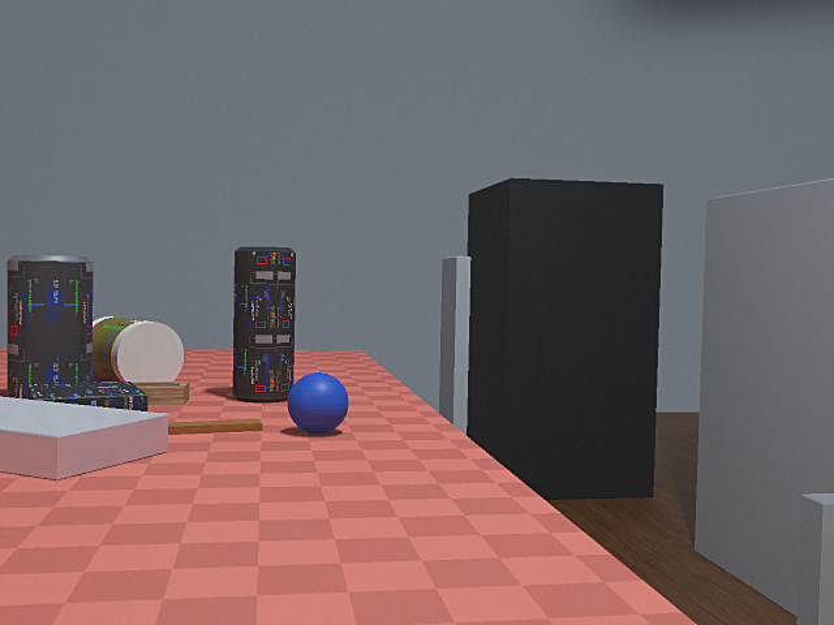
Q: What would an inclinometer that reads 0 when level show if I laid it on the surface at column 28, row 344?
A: 90 degrees
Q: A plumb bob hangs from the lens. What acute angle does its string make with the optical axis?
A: 88 degrees
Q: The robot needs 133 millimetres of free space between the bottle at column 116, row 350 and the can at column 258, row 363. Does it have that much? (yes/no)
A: no
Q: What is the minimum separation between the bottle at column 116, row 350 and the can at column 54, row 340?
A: 31 millimetres
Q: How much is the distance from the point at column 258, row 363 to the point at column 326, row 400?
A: 172 millimetres
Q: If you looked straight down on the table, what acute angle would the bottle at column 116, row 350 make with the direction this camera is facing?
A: 40 degrees
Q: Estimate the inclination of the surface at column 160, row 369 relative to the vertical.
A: 0 degrees
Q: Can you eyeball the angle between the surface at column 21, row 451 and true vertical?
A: 0 degrees
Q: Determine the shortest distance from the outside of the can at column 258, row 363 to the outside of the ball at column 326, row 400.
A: 127 millimetres
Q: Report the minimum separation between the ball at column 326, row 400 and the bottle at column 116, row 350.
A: 242 millimetres
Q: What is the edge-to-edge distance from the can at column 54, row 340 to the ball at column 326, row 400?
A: 215 millimetres
